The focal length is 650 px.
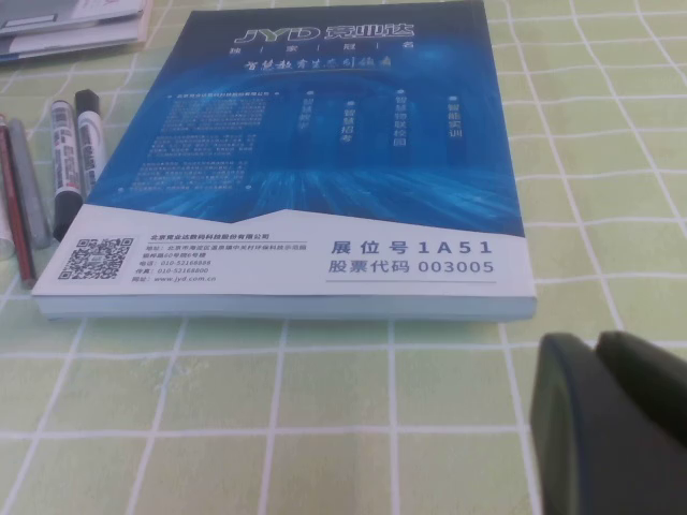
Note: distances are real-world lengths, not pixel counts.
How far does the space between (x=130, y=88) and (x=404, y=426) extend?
0.344m

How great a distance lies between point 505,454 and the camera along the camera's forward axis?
0.240m

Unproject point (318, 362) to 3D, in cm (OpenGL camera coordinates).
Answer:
(-0.7, -4.2, -27.8)

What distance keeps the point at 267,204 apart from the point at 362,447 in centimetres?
12.7

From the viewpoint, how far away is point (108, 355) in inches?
11.47

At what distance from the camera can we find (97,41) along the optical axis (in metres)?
0.500

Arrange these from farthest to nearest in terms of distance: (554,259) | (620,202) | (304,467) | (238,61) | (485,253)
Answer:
(238,61) > (620,202) > (554,259) > (485,253) > (304,467)

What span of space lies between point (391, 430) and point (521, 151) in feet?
0.668

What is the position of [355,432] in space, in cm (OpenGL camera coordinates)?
(0.8, -6.5, -25.1)

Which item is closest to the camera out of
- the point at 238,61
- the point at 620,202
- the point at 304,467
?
the point at 304,467

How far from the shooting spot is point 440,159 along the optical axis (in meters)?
0.330

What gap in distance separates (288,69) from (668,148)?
231mm

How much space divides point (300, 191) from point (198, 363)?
0.318ft

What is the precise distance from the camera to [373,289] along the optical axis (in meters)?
0.268

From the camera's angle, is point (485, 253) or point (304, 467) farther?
point (485, 253)

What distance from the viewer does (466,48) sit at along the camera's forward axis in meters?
0.415

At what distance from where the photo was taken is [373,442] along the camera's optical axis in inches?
9.77

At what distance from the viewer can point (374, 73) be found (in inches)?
15.79

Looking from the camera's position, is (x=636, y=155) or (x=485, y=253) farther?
(x=636, y=155)

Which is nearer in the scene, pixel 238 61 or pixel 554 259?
pixel 554 259

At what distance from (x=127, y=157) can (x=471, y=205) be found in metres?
0.186

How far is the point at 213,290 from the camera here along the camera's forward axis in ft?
0.902

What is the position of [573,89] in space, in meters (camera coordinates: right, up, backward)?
(0.156, 0.115, -0.428)
